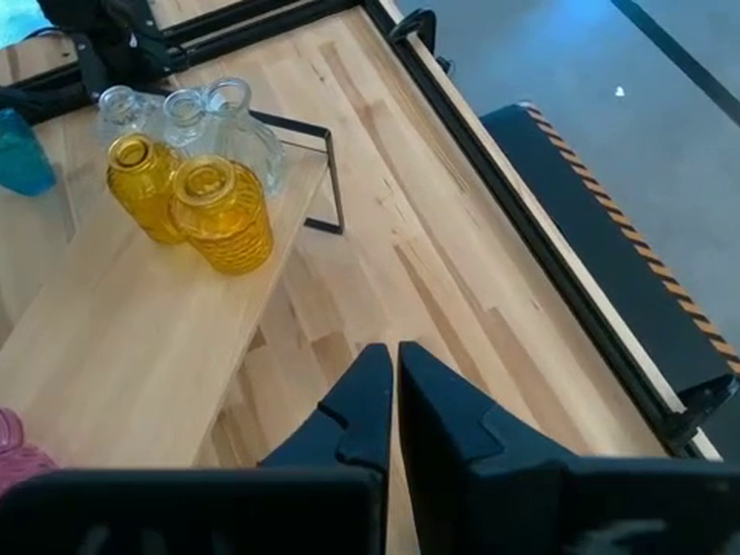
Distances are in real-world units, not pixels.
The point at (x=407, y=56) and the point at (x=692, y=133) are 143 centimeters apart.
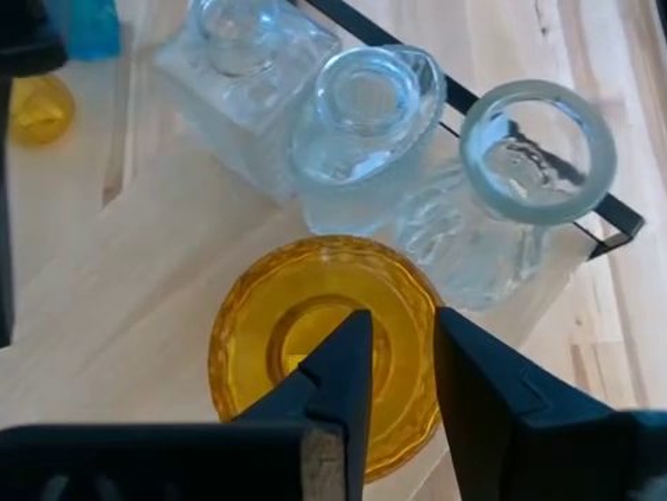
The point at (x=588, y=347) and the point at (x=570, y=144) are 29 centimeters apart.
